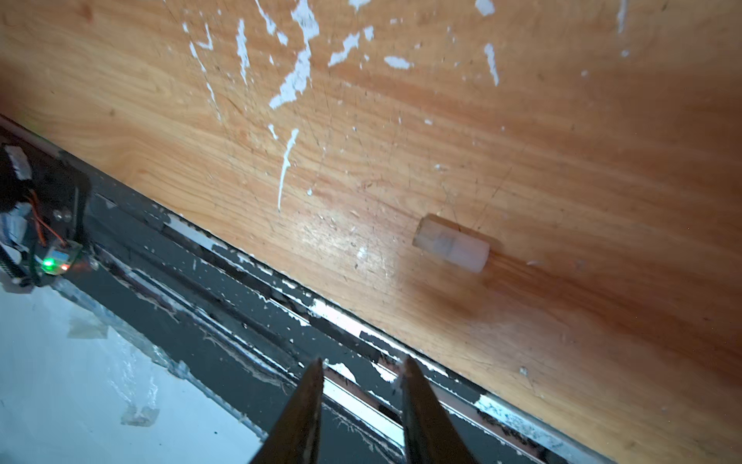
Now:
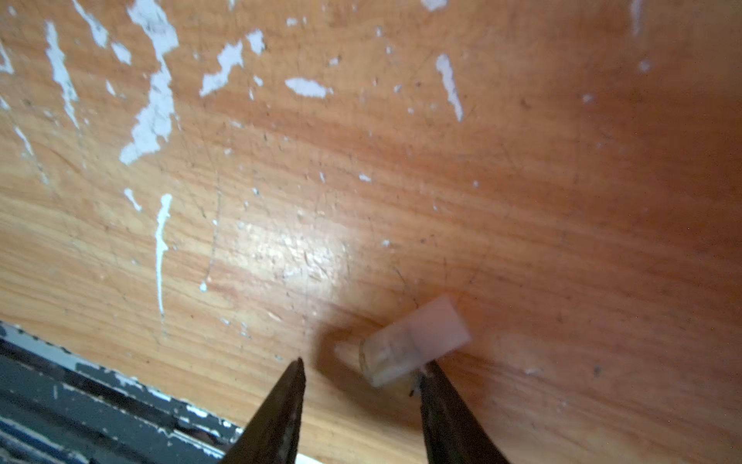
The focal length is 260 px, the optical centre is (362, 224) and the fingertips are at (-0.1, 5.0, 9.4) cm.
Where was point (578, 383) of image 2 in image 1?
[565, 274]
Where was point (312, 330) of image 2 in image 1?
[378, 226]
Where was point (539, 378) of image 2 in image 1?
[537, 268]
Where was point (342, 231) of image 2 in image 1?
[408, 157]
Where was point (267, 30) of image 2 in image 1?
[376, 26]
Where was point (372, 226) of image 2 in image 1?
[429, 154]
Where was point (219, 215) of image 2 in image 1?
[328, 144]
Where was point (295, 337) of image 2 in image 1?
[366, 230]
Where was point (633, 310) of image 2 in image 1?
[608, 221]
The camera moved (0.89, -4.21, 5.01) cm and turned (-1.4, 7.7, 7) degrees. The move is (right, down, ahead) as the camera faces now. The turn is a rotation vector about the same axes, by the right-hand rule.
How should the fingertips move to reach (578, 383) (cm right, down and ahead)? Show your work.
Same point in image 1: (565, 274)
Lens distortion: small
Without the rotation = (565, 274) rotated by (1.4, -7.7, -7) degrees = (517, 243)
Parallax in y = 243 - 383 = -140 px
Pixels from centre = 243 - 224 = 19 px
Depth = (focal length * move down - pixels from centre * move ahead) / parallax = (260 * (-4.21) - 19 * 5.01) / (-140) = (-1094.6 - 95.19) / (-140) = -1189.79 / (-140) = 8.5 cm
Right of the camera ≈ 7.1 cm
Down from the camera ≈ 4.9 cm
Offset = (right, down, depth) - fingertips = (7.1, 4.9, 8.5) - (-0.1, 5.0, 9.4) = (7.2, -0.1, -0.9) cm
If I closed now, would that point be between the fingertips? no
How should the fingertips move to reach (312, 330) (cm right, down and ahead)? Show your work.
Same point in image 1: (378, 226)
Lens distortion: small
Without the rotation = (378, 226) rotated by (1.4, -7.7, -7) degrees = (343, 220)
Parallax in y = 220 - 330 = -110 px
Pixels from centre = 220 - 224 = -4 px
Depth = (focal length * move down - pixels from centre * move ahead) / parallax = (260 * (-4.21) - (-4) * 5.01) / (-110) = (-1094.6 - (-20.04)) / (-110) = -1074.56 / (-110) = 9.8 cm
Right of the camera ≈ -1.9 cm
Down from the camera ≈ 3.7 cm
Offset = (right, down, depth) - fingertips = (-1.9, 3.7, 9.8) - (-0.1, 5.0, 9.4) = (-1.8, -1.3, 0.4) cm
If I closed now, would that point be between the fingertips? maybe
